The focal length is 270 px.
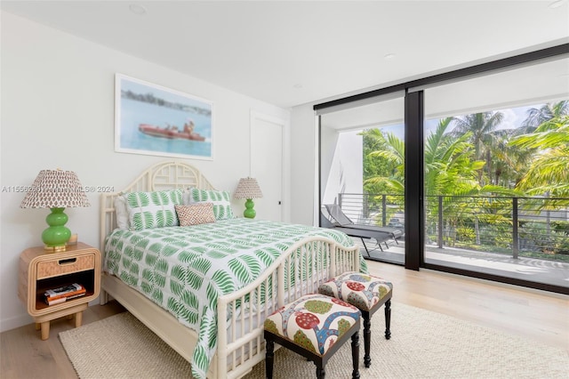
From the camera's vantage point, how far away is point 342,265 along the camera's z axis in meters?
2.30

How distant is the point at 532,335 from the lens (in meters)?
2.06

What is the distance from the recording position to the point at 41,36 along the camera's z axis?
2.34 meters

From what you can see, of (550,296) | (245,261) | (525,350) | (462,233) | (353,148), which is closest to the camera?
(245,261)

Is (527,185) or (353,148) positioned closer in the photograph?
(527,185)

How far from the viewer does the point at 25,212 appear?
226 cm

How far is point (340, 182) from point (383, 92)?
5.40 feet

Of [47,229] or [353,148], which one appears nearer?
[47,229]

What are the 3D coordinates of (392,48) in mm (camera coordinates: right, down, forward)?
(1120, -1461, 2768)

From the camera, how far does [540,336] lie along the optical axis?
204 cm

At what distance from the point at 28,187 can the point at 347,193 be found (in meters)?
4.07

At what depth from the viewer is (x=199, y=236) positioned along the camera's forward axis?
219 cm

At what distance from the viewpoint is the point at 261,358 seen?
60.7 inches

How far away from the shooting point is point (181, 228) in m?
2.61

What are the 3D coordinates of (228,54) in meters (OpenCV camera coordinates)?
(-0.60, -1.47, 2.90)

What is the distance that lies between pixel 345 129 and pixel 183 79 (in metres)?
2.70

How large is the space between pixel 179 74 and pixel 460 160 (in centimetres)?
370

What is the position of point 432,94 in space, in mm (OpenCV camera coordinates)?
(1975, -1264, 3562)

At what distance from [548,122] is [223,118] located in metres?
3.85

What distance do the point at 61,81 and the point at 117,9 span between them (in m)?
0.88

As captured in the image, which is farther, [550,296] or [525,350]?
[550,296]

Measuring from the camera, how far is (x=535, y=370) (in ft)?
5.48

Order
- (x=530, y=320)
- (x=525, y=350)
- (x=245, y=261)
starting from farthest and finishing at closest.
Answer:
(x=530, y=320) → (x=525, y=350) → (x=245, y=261)
